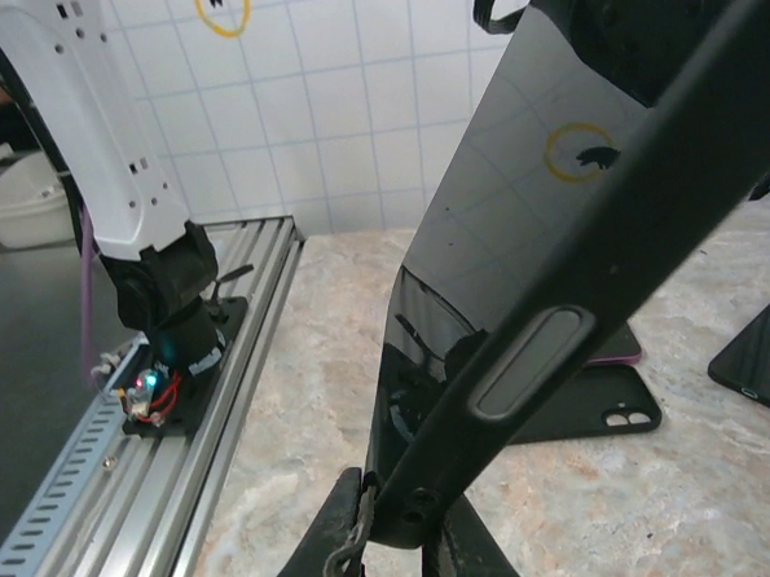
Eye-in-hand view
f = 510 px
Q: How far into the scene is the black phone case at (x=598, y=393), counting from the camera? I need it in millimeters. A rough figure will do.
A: 423 mm from the camera.
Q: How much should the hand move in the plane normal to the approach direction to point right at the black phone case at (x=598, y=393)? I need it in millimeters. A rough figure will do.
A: You'd move 172 mm right and 174 mm down.
